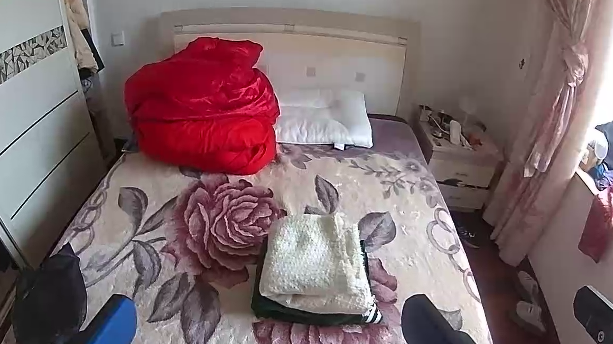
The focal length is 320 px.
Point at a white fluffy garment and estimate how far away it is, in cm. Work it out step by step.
Location: (313, 268)
Edges: (264, 261), (363, 263)
Apparent span = sqrt((363 - 264)^2 + (263 - 261)^2) = 99 px
Actual span: about 28.1 cm
Distance from the camera = focal length * actual span / apparent span = 320 * 28.1 / 99 = 90.8 cm
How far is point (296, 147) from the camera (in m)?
1.451
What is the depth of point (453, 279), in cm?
89.1
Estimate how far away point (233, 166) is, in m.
1.267
